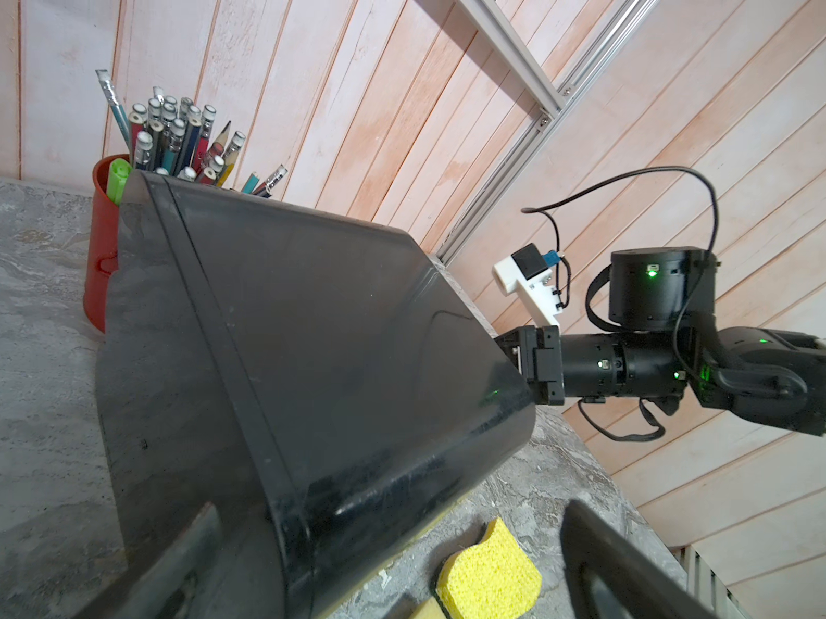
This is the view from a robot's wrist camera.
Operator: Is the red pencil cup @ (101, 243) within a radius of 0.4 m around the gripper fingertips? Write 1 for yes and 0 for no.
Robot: 1
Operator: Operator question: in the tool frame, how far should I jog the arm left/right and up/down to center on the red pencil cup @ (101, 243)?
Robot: 0.197 m left / 0.024 m up
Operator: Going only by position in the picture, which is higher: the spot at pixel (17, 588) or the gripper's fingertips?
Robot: the gripper's fingertips
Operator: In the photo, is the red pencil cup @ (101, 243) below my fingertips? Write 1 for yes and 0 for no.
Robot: 0
